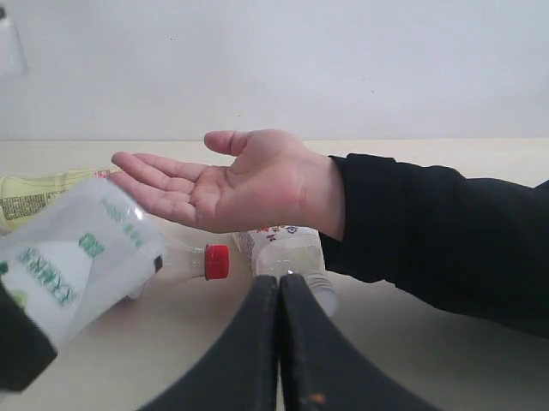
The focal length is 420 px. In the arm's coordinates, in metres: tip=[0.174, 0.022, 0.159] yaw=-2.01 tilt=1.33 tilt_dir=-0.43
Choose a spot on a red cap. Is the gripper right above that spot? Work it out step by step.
Red cap: at (215, 262)
Spot straight below the gripper: below the image
Offset right in the image ~ -0.052 m
Offset up in the image ~ 0.184 m
Image right, in the arm's axes = (cos(yaw), sin(yaw)) = (cos(-2.01), sin(-2.01)) = (-0.425, -0.905)
Image up, in the arm's axes = (-sin(yaw), cos(yaw)) = (0.905, -0.425)
Move = offset right * image right + offset up * image up = -0.052 * (-0.425, -0.905) + 0.184 * (0.905, -0.425) = (0.189, -0.031) m
Target = tip + move = (0.174, 0.022) + (0.189, -0.031) = (0.363, -0.009) m
Distance to move = sqrt(0.189**2 + (-0.031)**2) = 0.192 m
Lined up (within 0.02 m)? 0.192 >= 0.02, so no
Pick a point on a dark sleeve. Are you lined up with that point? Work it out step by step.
Dark sleeve: at (429, 231)
Spot straight below the gripper: below the image
Offset right in the image ~ 0.091 m
Offset up in the image ~ 0.115 m
Image right, in the arm's axes = (cos(yaw), sin(yaw)) = (cos(-2.01), sin(-2.01)) = (-0.425, -0.905)
Image up, in the arm's axes = (-sin(yaw), cos(yaw)) = (0.905, -0.425)
Move = offset right * image right + offset up * image up = 0.091 * (-0.425, -0.905) + 0.115 * (0.905, -0.425) = (0.065, -0.131) m
Target = tip + move = (0.174, 0.022) + (0.065, -0.131) = (0.239, -0.109) m
Distance to move = sqrt(0.065**2 + (-0.131)**2) = 0.146 m
Lined up (within 0.02 m)? 0.146 >= 0.02, so no
